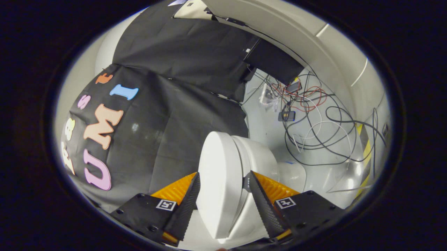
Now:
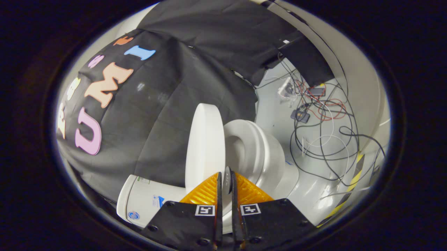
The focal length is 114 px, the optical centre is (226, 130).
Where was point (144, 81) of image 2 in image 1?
[136, 121]
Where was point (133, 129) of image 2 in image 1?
[138, 165]
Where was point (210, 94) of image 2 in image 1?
[200, 122]
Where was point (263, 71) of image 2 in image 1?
[243, 86]
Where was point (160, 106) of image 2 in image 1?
[157, 142]
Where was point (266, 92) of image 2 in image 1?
[251, 105]
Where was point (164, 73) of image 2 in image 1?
[152, 110]
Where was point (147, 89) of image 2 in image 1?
[141, 129]
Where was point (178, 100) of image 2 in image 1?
[173, 133]
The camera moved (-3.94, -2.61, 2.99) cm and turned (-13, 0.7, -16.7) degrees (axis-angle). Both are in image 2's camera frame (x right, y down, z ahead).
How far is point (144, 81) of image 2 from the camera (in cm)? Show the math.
In image 1: (136, 121)
Lens distortion: too large to triangulate
Depth by eye ≈ 51.6 cm
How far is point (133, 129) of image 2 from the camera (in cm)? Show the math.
In image 1: (138, 165)
Lens distortion: too large to triangulate
Depth by eye ≈ 48.2 cm
